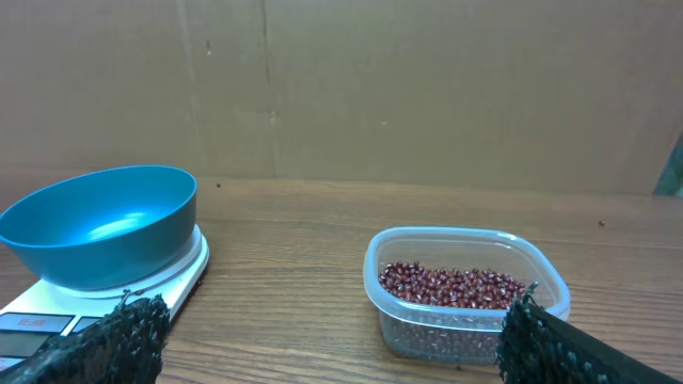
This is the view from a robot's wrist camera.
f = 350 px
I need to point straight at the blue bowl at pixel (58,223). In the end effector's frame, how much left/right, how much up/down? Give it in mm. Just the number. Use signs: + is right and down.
(-298, 112)

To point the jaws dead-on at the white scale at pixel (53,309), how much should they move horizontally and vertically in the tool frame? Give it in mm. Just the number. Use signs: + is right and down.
(-261, 158)

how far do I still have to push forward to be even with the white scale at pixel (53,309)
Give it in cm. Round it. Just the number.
17

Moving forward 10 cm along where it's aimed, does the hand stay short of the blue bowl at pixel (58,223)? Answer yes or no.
yes

